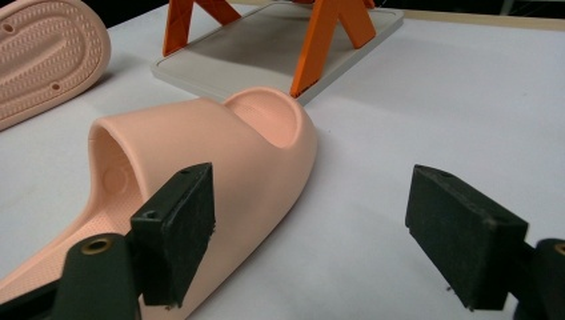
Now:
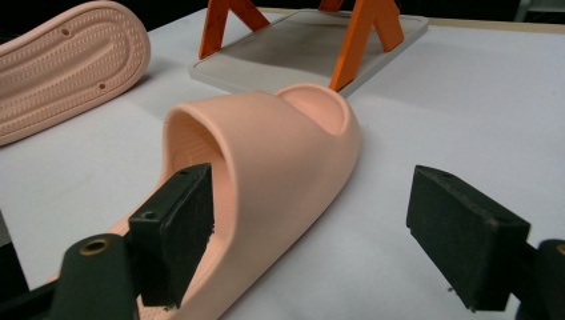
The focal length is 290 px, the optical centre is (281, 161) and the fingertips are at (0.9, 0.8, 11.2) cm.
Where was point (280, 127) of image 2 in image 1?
[215, 143]
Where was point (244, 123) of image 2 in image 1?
[169, 140]
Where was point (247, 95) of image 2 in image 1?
[185, 105]
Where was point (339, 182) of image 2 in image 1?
[290, 196]
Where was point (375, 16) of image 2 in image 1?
[339, 11]
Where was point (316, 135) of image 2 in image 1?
[259, 149]
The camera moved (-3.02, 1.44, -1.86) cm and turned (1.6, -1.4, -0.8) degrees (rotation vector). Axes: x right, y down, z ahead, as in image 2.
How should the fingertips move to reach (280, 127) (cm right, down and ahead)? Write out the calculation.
Match in image 1: (215, 143)
Lens distortion: small
Corrected for the turn = (215, 143) rotated by (-1.6, 1.4, 0.8) degrees = (223, 150)
Disparity in x = 223 - 280 = -57 px
Pixels from centre = 223 - 281 = -58 px
Depth = (focal length * move right - pixels from centre * move ahead) / disparity = (290 * (-3.02) - (-58) * (-1.86)) / (-57) = (-875.8 - 107.88) / (-57) = -983.68 / (-57) = 17.3 cm
Right of the camera = (x - centre x) * depth / focal length = (280 - 281) * 17.3 / 290 = -0.1 cm
Down from the camera = (y - centre y) * depth / focal length = (127 - 161) * 17.3 / 290 = -2.0 cm
Offset = (right, down, depth) - fingertips = (-0.1, -2.0, 17.3) - (0.9, 0.8, 11.2) = (-1.0, -2.8, 6.1) cm
Is that point where the fingertips would close? no
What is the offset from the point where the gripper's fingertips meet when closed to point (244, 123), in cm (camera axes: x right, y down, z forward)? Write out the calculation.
Match in image 1: (169, 140)
Lens distortion: small
Corrected for the turn = (169, 140) rotated by (-1.6, 1.4, 0.8) degrees = (177, 147)
Disparity in x = 177 - 244 = -67 px
Pixels from centre = 177 - 281 = -104 px
Depth = (focal length * move right - pixels from centre * move ahead) / disparity = (290 * (-3.02) - (-104) * (-1.86)) / (-67) = (-875.8 - 193.44) / (-67) = -1069.24 / (-67) = 16.0 cm
Right of the camera = (x - centre x) * depth / focal length = (244 - 281) * 16.0 / 290 = -2.0 cm
Down from the camera = (y - centre y) * depth / focal length = (123 - 161) * 16.0 / 290 = -2.1 cm
Offset = (right, down, depth) - fingertips = (-2.0, -2.1, 16.0) - (0.9, 0.8, 11.2) = (-2.9, -2.9, 4.8) cm
Is that point where the fingertips would close? no
